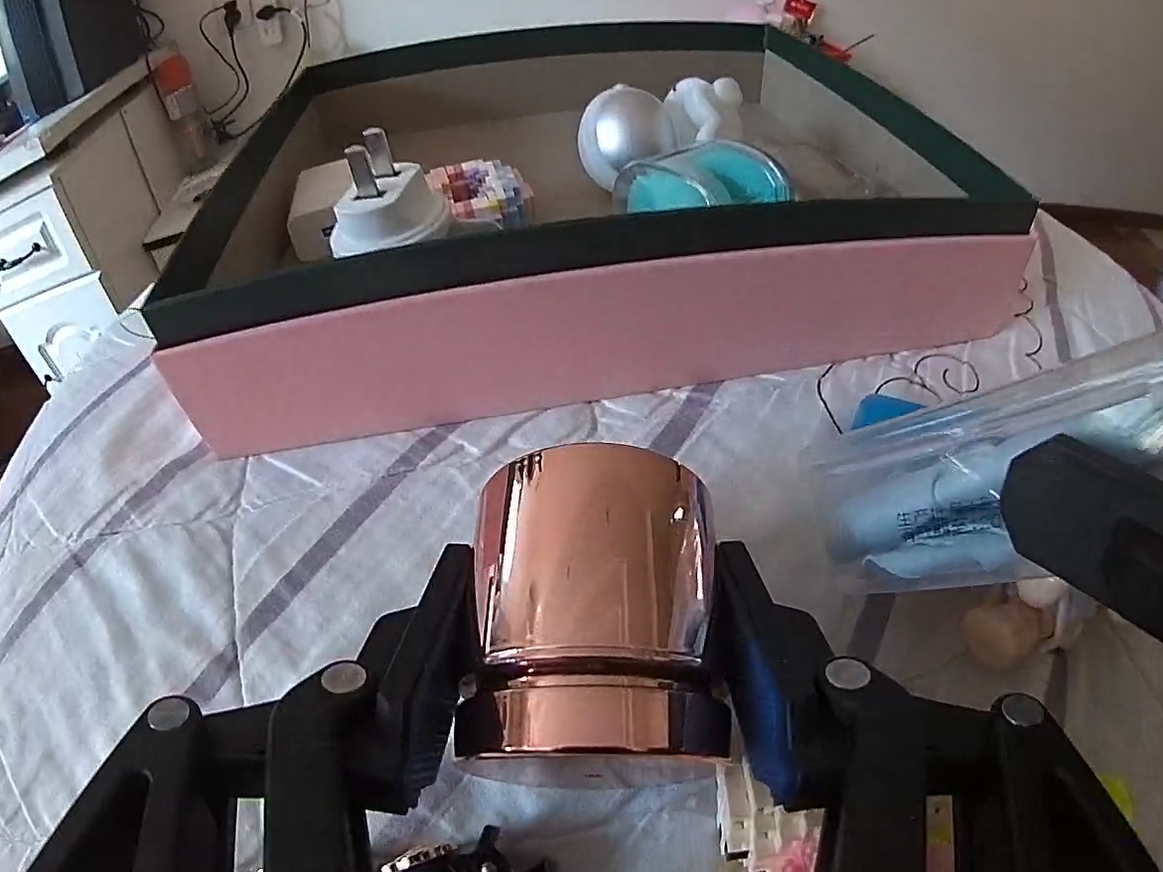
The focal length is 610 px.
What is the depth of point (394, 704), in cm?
7.2
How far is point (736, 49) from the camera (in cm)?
32.3
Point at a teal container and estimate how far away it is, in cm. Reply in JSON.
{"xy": [707, 175], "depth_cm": 17.6}
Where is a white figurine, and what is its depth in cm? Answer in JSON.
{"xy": [707, 107], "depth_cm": 22.2}
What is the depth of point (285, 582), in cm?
13.8
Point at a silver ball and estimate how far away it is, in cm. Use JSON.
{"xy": [627, 131], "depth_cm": 22.4}
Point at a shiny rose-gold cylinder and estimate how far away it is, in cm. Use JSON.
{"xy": [597, 573], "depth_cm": 9.3}
